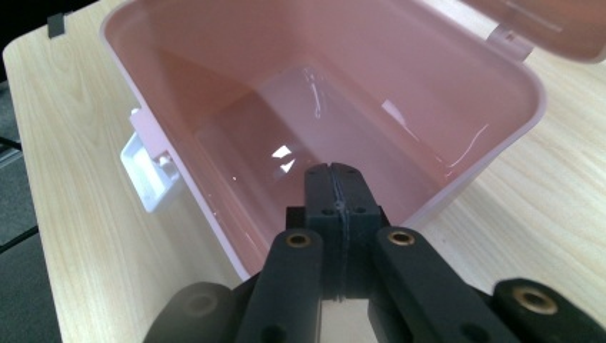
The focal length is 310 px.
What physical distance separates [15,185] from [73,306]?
118.7 centimetres

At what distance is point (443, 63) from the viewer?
20.2 cm

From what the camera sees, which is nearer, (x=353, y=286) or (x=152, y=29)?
(x=353, y=286)

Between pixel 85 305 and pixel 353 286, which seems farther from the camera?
pixel 85 305

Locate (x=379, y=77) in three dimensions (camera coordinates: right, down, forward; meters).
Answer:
(0.066, -0.080, 0.266)

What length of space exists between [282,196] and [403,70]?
0.457ft

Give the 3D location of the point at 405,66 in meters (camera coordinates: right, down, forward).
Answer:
(0.078, -0.079, 0.235)

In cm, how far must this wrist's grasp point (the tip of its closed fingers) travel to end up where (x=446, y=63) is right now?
14.4

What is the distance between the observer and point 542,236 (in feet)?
0.75

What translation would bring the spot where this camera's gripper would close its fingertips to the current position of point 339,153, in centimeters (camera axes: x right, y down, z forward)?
(2.4, -2.2, 16.3)

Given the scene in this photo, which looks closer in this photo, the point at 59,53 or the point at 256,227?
the point at 256,227

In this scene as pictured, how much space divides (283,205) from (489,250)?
16.0cm

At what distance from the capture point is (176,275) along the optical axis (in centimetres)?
24.6

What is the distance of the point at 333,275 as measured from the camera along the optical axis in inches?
3.18

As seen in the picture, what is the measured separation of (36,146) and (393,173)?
0.36 metres

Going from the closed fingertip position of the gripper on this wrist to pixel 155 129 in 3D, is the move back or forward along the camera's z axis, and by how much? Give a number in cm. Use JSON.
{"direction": "forward", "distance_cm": 4.5}

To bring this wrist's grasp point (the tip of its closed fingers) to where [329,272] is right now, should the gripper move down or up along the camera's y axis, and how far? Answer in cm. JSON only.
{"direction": "down", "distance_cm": 2.0}

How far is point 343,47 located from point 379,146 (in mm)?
95

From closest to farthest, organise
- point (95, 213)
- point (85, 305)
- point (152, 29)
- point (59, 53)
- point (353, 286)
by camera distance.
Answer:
1. point (353, 286)
2. point (152, 29)
3. point (85, 305)
4. point (95, 213)
5. point (59, 53)

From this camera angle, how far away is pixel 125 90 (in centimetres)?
34.4

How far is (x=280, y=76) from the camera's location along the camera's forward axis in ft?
1.06

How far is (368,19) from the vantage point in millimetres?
241

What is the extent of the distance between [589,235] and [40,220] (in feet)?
1.48

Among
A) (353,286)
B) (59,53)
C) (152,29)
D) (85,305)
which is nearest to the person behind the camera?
(353,286)

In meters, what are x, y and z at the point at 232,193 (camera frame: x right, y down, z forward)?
(-0.061, 0.020, 0.269)

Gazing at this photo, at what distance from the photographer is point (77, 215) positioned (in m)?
0.28

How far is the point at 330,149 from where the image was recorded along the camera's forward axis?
0.28m
